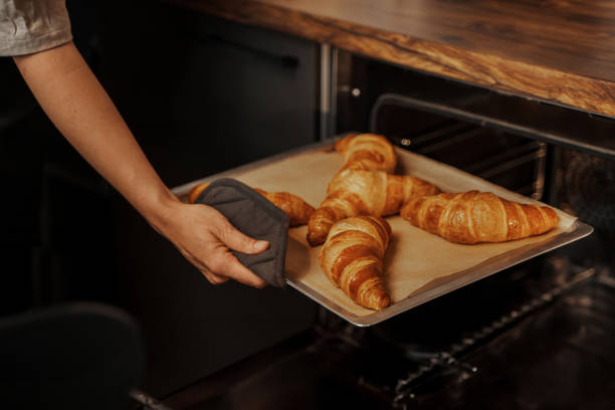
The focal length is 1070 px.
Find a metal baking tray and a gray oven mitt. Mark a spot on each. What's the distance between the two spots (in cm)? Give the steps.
Metal baking tray: pixel (416, 296), depth ≈ 114.2 cm
Gray oven mitt: pixel (252, 225), depth ≈ 119.9 cm
Difference in the image plane ≈ 19.3 cm
Depth difference = 119.9 - 114.2 = 5.7 cm
Total distance = sqrt(difference in the image plane^2 + depth difference^2) = sqrt(19.3^2 + 5.7^2) = 20.1 cm
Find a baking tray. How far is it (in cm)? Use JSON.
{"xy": [404, 242], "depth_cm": 126.2}
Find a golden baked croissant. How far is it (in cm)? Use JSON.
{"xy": [477, 217], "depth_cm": 121.8}
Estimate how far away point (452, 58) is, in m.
1.330
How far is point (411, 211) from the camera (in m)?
1.284
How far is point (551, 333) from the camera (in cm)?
153.1
